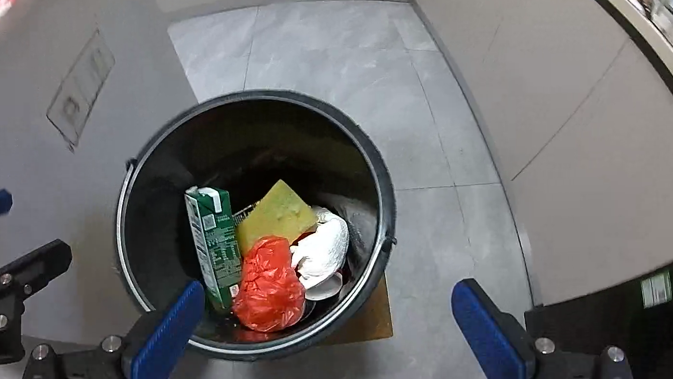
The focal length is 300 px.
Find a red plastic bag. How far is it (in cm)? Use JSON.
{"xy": [269, 303], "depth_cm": 27.6}
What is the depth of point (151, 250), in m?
0.25
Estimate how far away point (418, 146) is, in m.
1.06
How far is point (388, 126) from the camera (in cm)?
109.1
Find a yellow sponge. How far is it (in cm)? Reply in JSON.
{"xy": [282, 213], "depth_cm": 34.4}
